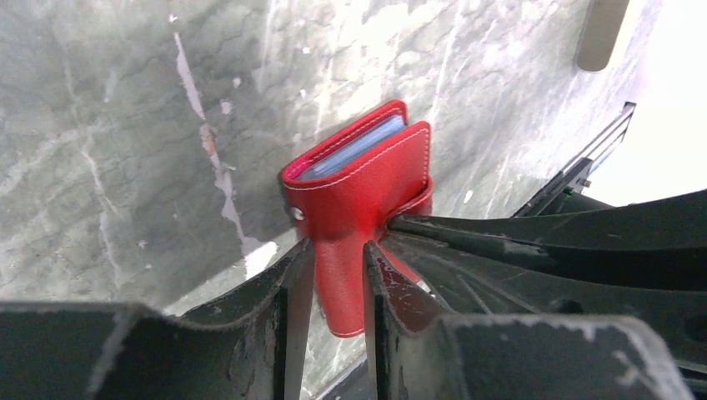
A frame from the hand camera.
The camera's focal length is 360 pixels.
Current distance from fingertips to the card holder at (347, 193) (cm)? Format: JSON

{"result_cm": 2.1}

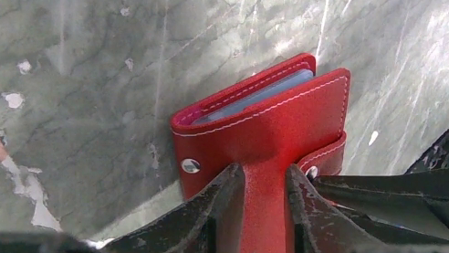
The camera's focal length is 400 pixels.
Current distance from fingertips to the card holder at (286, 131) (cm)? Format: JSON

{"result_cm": 1.8}

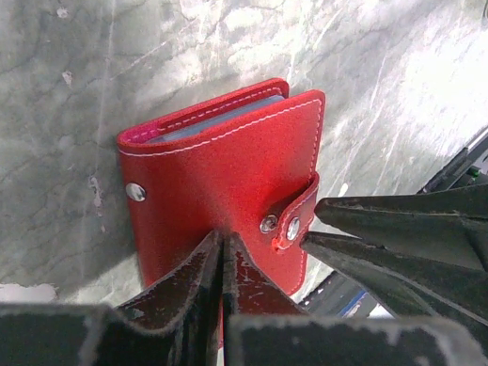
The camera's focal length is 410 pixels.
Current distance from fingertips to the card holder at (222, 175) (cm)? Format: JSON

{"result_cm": 2.8}

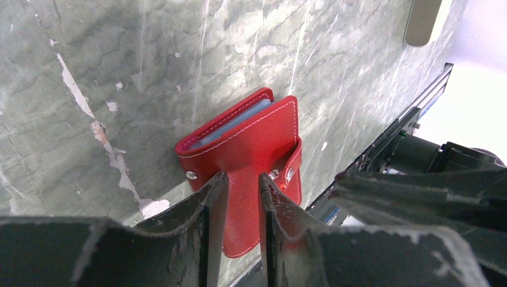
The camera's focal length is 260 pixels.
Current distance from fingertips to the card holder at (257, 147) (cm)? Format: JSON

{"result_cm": 1.9}

